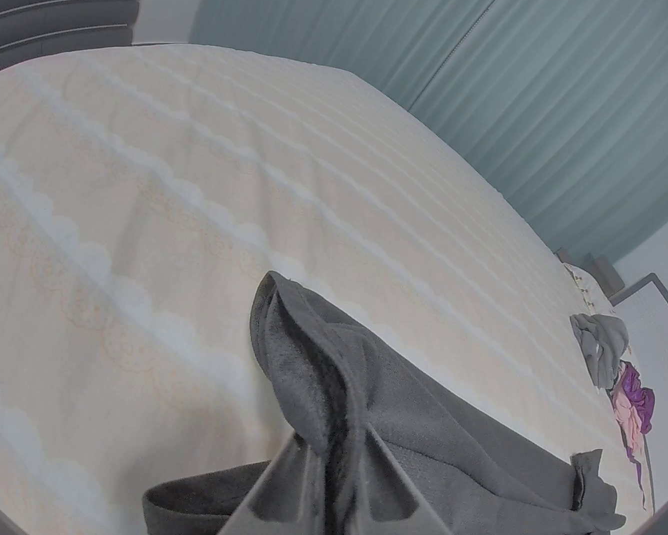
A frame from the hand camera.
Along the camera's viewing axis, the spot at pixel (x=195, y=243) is 13.8 centimeters out.
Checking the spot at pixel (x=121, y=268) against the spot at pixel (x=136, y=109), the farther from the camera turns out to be the spot at pixel (x=136, y=109).
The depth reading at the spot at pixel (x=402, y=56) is 115.9 centimeters.
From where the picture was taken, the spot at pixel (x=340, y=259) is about 19.3 centimeters away.
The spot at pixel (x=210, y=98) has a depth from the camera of 25.4 centimeters.
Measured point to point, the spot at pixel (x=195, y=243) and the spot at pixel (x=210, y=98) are 22.4 centimeters apart.
